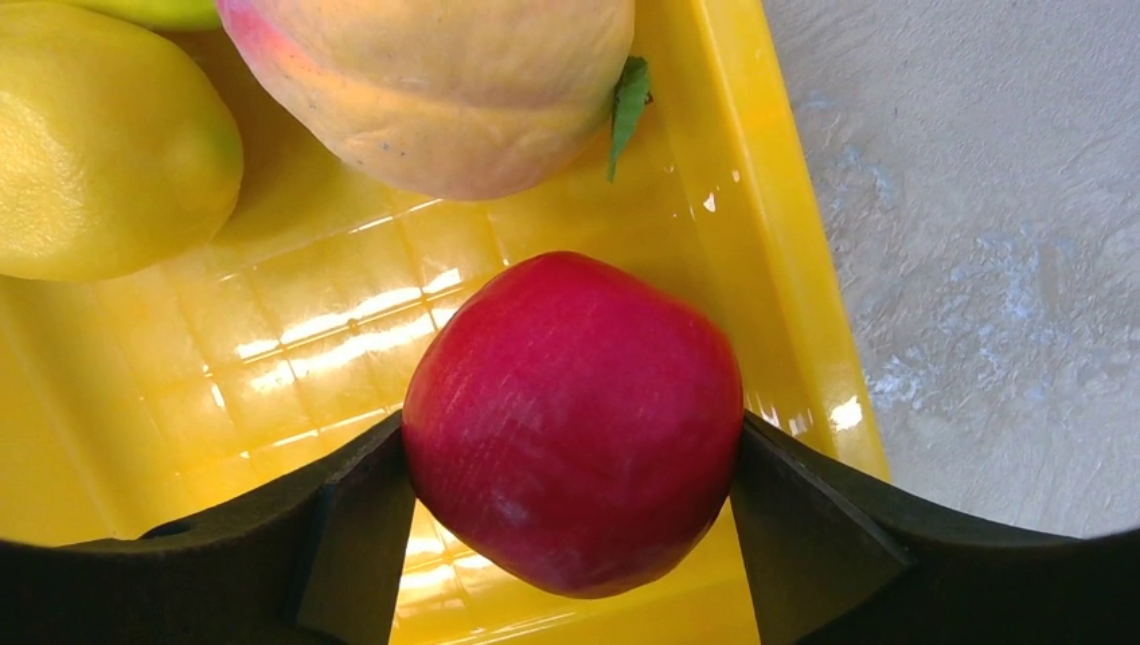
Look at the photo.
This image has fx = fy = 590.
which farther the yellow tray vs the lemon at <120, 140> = the yellow tray
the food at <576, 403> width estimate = 68 mm
